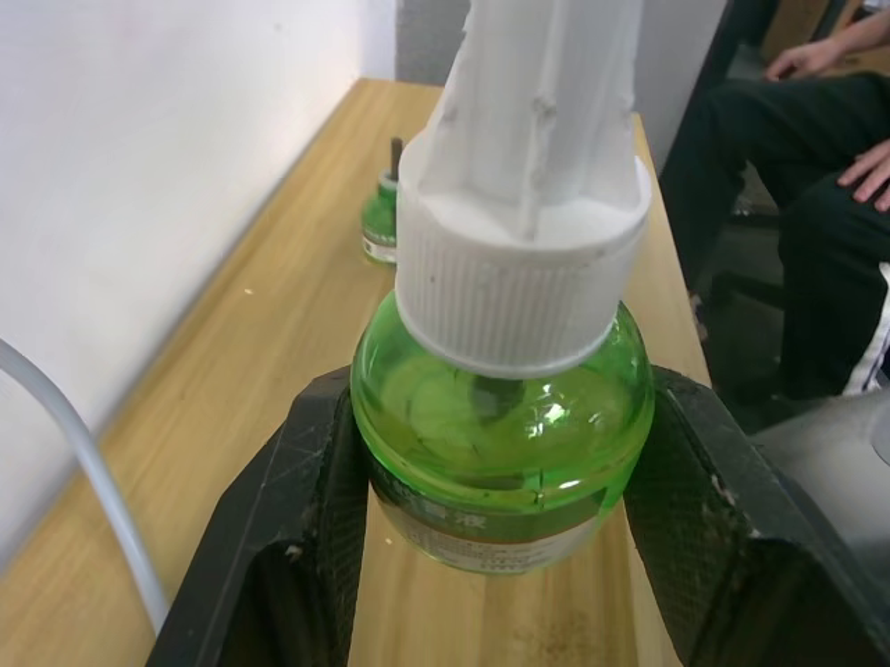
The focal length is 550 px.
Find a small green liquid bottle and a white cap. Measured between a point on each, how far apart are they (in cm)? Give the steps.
Small green liquid bottle: pixel (498, 473), depth ≈ 6.6 cm
White cap: pixel (526, 188), depth ≈ 5.4 cm
Offset across the image ≈ 3.1 cm
Depth offset = 6.6 - 5.4 = 1.2 cm
Total distance = √(offset across the image² + depth offset²) = √(3.1² + 1.2²) = 3.3 cm
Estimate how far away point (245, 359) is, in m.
0.305
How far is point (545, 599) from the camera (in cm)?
21.7
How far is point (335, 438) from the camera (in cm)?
6.9
